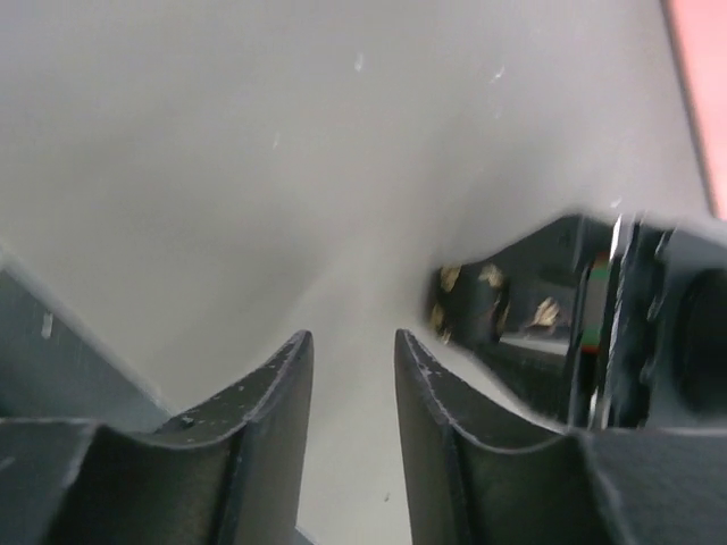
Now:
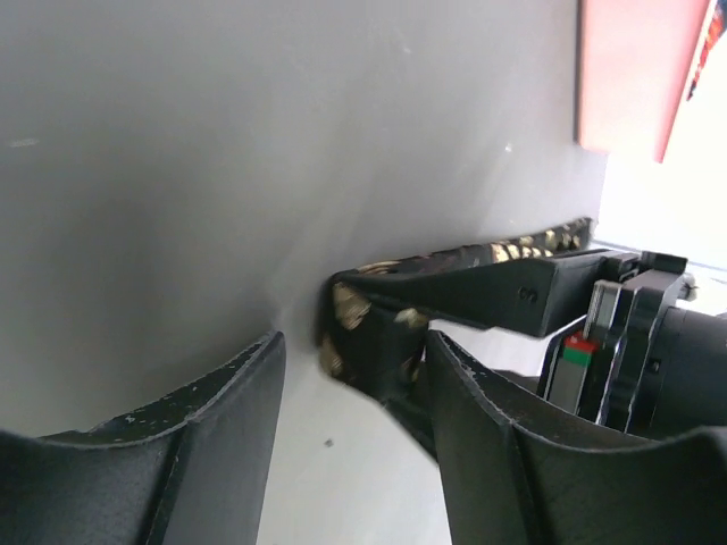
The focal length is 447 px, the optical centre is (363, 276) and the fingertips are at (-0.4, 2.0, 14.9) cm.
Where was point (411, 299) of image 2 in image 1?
[493, 261]
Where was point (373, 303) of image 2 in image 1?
[462, 269]
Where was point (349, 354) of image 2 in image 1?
[447, 313]
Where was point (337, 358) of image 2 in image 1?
[441, 314]
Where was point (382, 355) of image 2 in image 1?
[468, 308]
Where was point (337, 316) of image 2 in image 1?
[441, 284]
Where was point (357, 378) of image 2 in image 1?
[453, 328]
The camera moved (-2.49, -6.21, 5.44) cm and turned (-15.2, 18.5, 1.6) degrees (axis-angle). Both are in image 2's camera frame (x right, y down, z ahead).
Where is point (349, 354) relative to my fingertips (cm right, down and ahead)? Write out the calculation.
Same point in image 1: (447, 313)
Lens distortion: small
Corrected for the turn = (447, 313) rotated by (15.2, -18.5, -1.6) degrees = (300, 192)
Parallax in y = 192 − 354 = -162 px
Pixels from centre = 192 − 276 = -84 px
Depth = (focal length × move down − pixels from centre × move ahead) / parallax = (447 × (-6.21) − (-84) × 5.44) / (-162) = (-2775.87 − (-456.96)) / (-162) = -2318.91 / (-162) = 14.3 cm
Right of the camera = (x − centre x) × depth / focal length = (349 − 363) × 14.3 / 447 = -0.4 cm
Down from the camera = (y − centre y) × depth / focal length = (354 − 276) × 14.3 / 447 = 2.5 cm
Offset = (right, down, depth) − fingertips = (-0.4, 2.5, 14.3) − (-0.4, 2.0, 14.9) = (0.0, 0.5, -0.6) cm
Between the fingers? yes
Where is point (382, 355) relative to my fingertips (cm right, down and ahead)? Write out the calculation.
Same point in image 1: (468, 308)
Lens distortion: small
Corrected for the turn = (468, 308) rotated by (15.2, -18.5, -1.6) degrees = (321, 187)
Parallax in y = 187 − 355 = -168 px
Pixels from centre = 187 − 276 = -89 px
Depth = (focal length × move down − pixels from centre × move ahead) / parallax = (447 × (-6.21) − (-89) × 5.44) / (-168) = (-2775.87 − (-484.16)) / (-168) = -2291.71 / (-168) = 13.6 cm
Right of the camera = (x − centre x) × depth / focal length = (382 − 363) × 13.6 / 447 = 0.6 cm
Down from the camera = (y − centre y) × depth / focal length = (355 − 276) × 13.6 / 447 = 2.4 cm
Offset = (right, down, depth) − fingertips = (0.6, 2.4, 13.6) − (-0.4, 2.0, 14.9) = (1.0, 0.4, -1.3) cm
Between the fingers? yes
